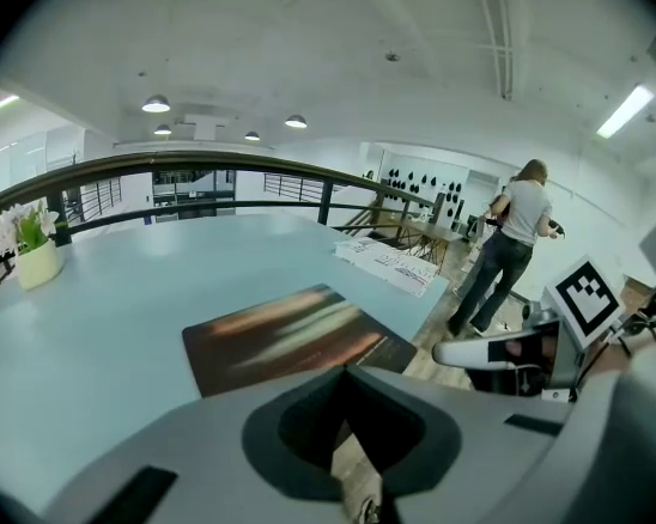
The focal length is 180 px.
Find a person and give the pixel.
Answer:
[509,250]

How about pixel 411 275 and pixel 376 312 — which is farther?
pixel 411 275

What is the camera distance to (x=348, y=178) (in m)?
1.240

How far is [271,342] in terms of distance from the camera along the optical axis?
193 mm

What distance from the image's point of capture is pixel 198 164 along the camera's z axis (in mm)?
625

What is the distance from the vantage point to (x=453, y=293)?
2.083m

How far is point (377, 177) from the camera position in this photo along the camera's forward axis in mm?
5405

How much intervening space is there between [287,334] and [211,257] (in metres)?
0.272

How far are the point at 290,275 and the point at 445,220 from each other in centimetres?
565.1

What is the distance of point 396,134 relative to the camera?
3.316 meters

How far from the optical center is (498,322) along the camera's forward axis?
157.8cm

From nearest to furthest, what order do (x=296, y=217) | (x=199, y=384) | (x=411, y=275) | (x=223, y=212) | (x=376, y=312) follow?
(x=199, y=384) < (x=376, y=312) < (x=411, y=275) < (x=296, y=217) < (x=223, y=212)

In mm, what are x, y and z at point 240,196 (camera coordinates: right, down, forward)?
(-3724, -2789, 7147)

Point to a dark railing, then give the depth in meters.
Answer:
(195, 166), 0.627 meters

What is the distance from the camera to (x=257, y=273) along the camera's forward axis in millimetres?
334

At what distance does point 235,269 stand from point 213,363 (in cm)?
20.9

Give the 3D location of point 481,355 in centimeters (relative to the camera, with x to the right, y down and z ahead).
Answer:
(13.9, 8.4, 11.8)

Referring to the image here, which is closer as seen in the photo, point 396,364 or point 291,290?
point 396,364

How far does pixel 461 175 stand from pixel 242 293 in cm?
588.6
